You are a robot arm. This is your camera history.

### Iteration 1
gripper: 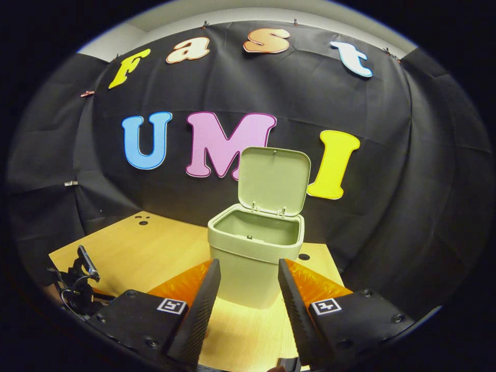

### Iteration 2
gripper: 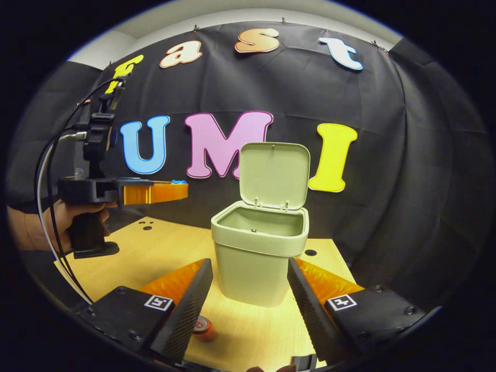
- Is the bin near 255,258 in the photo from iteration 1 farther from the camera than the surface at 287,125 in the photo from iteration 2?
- No

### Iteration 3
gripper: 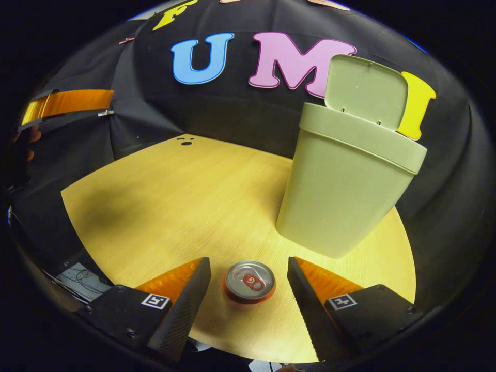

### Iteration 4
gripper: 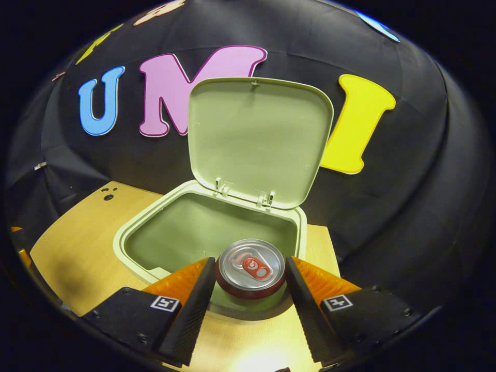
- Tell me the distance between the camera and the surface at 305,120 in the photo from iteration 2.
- Approximately 53.5 centimeters
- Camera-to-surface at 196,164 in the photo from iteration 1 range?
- Approximately 66.5 centimeters
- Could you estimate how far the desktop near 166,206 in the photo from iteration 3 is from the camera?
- Approximately 37.0 centimeters
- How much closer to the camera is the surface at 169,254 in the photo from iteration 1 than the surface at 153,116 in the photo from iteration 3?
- 16.1 centimeters
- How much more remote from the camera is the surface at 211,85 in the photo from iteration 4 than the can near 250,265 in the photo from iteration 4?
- Approximately 6.3 centimeters
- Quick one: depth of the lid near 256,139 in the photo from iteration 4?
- Approximately 20.8 centimeters
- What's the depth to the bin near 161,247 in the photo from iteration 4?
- Approximately 21.7 centimeters
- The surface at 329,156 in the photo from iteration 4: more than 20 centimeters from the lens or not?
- Yes
